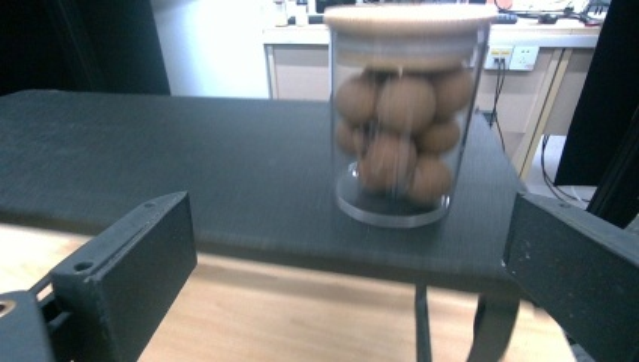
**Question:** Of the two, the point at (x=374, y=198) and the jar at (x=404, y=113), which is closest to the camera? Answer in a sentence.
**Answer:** The closer one is the jar at (x=404, y=113).

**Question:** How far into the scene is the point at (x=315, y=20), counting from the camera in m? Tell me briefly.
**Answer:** Estimated at 1.492 meters.

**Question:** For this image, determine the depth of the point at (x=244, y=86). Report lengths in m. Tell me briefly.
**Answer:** Roughly 1.645 meters from the viewpoint.

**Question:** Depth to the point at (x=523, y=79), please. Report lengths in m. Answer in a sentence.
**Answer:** That's 1.331 meters.

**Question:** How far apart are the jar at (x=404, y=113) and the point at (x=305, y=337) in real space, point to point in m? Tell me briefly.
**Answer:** Best guess: 0.274 meters.

